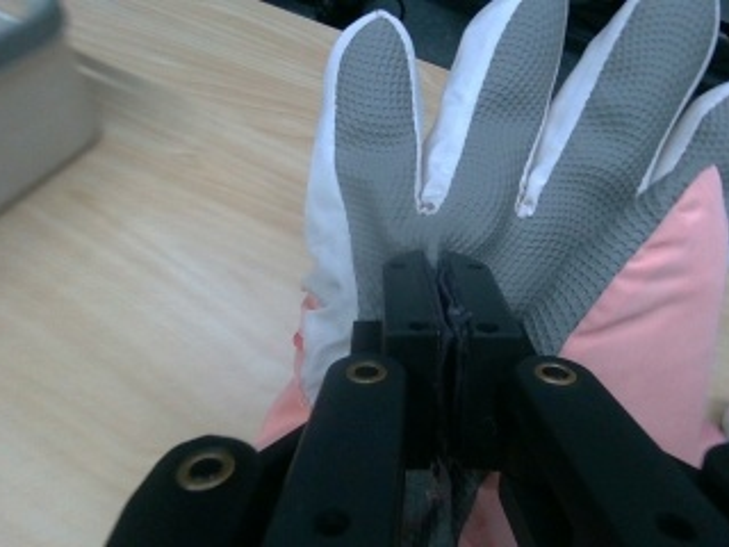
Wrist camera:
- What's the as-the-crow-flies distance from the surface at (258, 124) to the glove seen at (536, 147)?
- about 0.249 meters
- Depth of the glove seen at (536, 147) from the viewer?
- about 0.143 meters
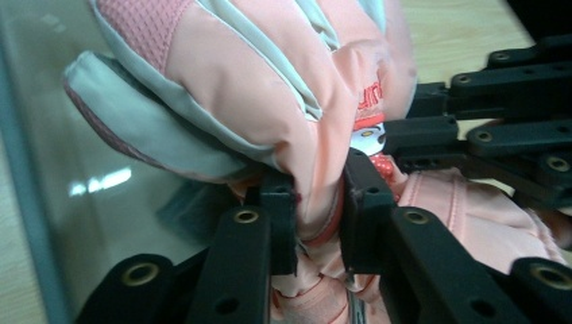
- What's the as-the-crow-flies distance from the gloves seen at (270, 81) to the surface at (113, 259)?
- about 0.147 meters
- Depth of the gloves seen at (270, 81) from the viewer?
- about 0.071 meters
